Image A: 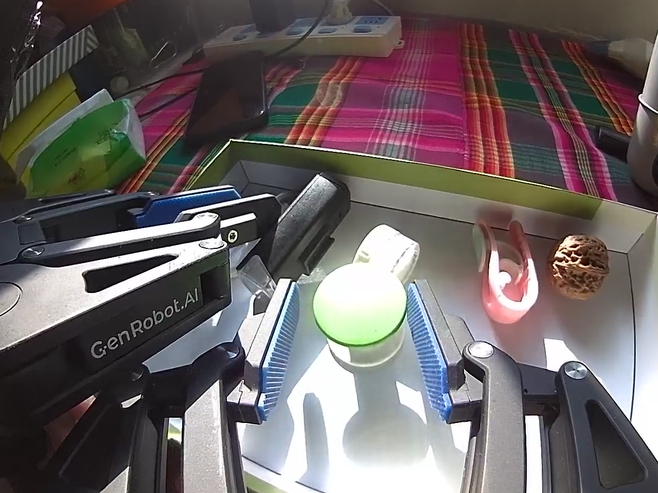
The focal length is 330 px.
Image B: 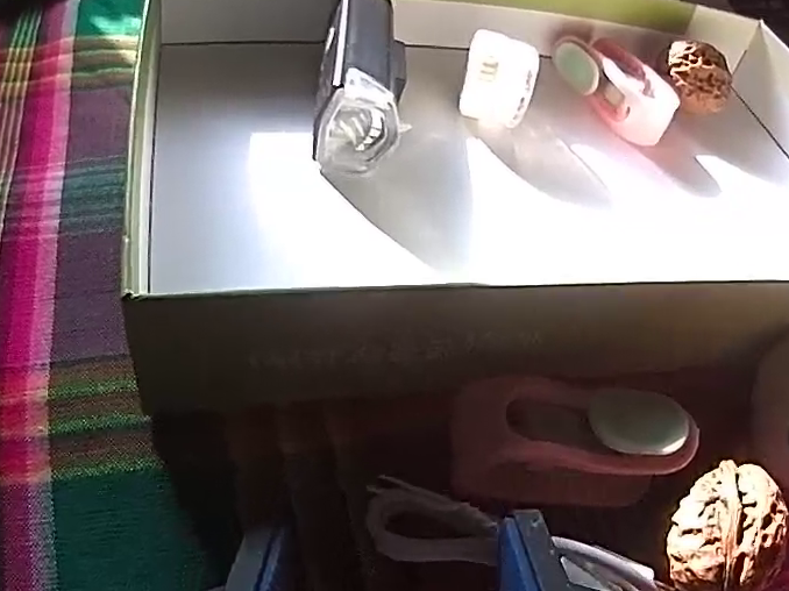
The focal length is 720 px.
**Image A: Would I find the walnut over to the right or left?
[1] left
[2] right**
2

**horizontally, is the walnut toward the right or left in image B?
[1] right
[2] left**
1

